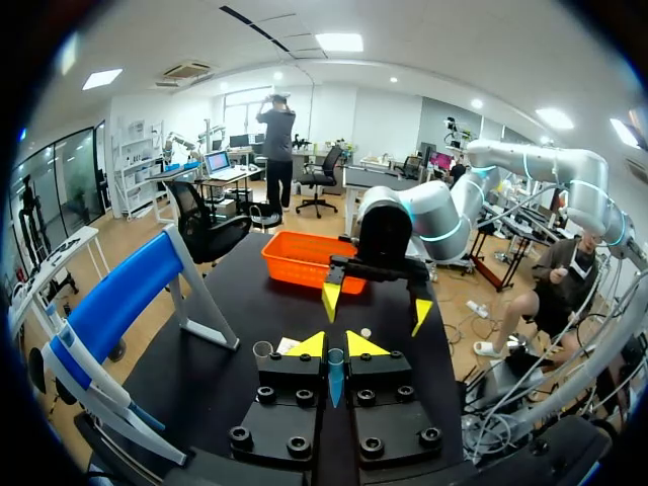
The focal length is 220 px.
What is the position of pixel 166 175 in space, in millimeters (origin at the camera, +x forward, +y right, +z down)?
(2131, -2300, -1068)

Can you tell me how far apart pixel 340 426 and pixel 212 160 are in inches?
90.05

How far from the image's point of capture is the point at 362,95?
3975mm

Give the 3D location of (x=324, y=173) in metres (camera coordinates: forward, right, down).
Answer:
(3.013, -0.148, -1.176)

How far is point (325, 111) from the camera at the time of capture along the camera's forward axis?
166.94 inches

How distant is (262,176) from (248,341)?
15.691ft

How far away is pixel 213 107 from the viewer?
418.1 cm

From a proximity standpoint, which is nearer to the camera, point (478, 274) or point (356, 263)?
point (356, 263)

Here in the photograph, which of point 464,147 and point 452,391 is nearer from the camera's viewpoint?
point 452,391

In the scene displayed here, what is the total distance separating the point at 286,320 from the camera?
483 mm

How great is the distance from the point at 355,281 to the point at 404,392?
492mm

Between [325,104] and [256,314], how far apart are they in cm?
515.3

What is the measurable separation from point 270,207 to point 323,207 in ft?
5.54

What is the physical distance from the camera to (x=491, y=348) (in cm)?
117.2

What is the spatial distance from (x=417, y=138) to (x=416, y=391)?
210.15 inches

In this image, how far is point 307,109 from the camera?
4334 mm

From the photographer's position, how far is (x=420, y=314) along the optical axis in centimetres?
21.3

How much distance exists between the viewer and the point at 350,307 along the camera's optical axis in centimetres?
54.0

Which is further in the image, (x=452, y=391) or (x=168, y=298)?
(x=168, y=298)

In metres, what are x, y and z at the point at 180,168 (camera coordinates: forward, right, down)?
(2.453, -2.329, -1.288)

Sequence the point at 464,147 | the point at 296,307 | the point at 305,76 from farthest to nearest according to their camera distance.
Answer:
the point at 305,76 > the point at 464,147 > the point at 296,307

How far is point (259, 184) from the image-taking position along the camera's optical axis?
422.3cm

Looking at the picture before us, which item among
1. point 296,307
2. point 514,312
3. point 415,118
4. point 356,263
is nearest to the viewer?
point 356,263
